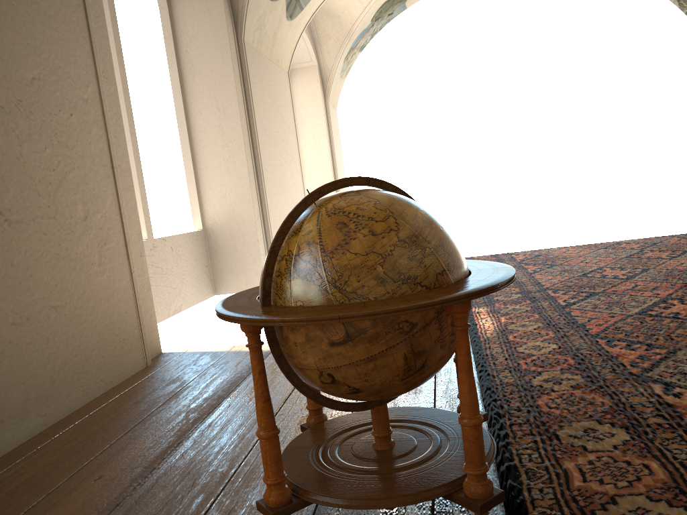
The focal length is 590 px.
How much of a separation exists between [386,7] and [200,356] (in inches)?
563

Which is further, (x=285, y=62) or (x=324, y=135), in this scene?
(x=324, y=135)

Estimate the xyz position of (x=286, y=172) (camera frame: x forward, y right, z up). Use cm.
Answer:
(1185, -114, 193)

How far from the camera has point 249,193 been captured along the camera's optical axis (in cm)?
982

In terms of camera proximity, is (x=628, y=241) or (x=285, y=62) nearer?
(x=628, y=241)

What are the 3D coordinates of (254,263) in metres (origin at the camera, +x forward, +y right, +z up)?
(9.98, -1.49, 0.10)

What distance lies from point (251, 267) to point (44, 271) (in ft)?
18.4

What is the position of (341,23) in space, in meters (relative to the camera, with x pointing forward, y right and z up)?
(16.40, -0.05, 6.79)

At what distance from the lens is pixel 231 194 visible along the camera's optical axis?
988 centimetres

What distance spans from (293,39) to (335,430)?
11.3 m

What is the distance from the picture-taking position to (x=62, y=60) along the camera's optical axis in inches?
194

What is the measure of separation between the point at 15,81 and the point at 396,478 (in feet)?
13.0

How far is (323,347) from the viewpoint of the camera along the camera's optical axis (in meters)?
2.21

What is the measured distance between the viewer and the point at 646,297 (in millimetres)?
5801

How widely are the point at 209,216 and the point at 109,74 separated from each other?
4.30 metres

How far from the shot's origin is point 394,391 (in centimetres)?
237

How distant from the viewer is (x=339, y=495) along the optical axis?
2.27 metres

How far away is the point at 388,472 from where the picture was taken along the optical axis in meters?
2.42

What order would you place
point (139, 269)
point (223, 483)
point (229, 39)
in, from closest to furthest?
point (223, 483), point (139, 269), point (229, 39)

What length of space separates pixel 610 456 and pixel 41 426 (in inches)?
145

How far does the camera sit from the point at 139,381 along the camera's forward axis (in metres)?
5.23

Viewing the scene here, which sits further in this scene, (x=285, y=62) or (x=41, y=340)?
(x=285, y=62)

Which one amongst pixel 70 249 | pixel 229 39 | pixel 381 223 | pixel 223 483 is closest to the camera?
pixel 381 223
